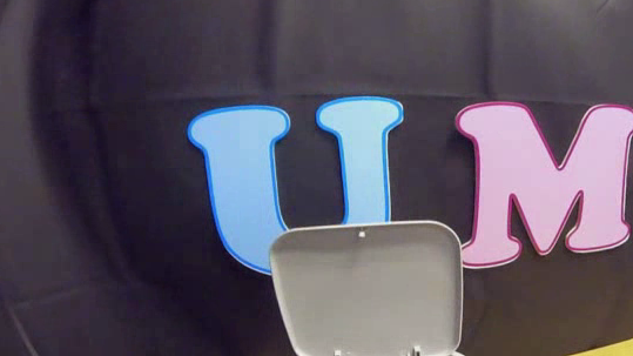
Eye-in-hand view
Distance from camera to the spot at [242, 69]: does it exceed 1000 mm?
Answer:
nope
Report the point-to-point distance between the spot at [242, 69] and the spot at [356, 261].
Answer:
381 mm
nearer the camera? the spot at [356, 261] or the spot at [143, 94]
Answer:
the spot at [356, 261]
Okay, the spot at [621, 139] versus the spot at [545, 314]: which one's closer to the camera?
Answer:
the spot at [621, 139]
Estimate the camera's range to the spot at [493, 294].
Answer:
595 mm
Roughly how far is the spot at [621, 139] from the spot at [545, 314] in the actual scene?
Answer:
425 mm
